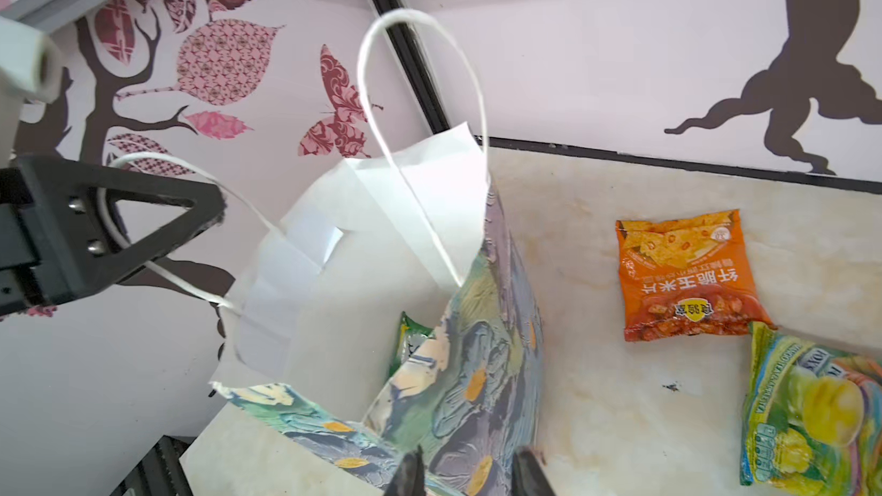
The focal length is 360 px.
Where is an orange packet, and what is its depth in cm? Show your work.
Pixel: (683, 274)
Endpoints: (689, 218), (699, 334)
Size in the image = sqrt((699 - 689)^2 + (334 - 218)^2) = 116 px
Physical size: about 13.3 cm
Distance = focal length * physical size / size in the image = 360 * 13.3 / 116 = 41.3 cm
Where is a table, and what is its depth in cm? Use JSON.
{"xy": [633, 403], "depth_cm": 35.7}
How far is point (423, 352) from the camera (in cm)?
15.8
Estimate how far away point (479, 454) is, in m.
0.215
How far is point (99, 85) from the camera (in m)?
0.428
